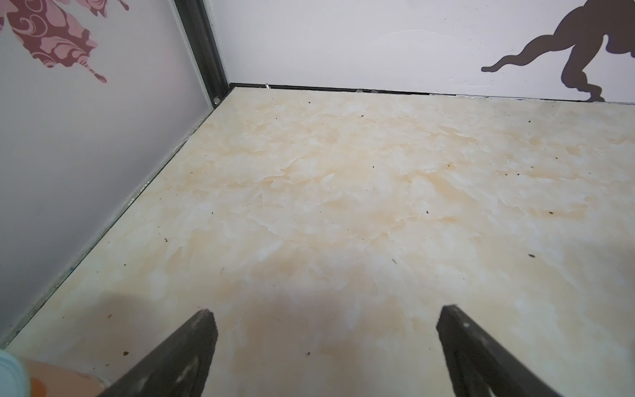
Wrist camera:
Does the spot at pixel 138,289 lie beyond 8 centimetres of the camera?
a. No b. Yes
b
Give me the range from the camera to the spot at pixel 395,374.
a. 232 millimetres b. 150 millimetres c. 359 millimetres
b
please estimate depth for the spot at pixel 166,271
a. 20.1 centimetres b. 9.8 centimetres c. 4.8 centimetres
a
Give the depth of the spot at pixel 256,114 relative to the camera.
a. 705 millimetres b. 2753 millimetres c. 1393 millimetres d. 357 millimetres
d
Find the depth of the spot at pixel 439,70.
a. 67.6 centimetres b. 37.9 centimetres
b
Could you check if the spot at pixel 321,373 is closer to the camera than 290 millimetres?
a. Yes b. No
a
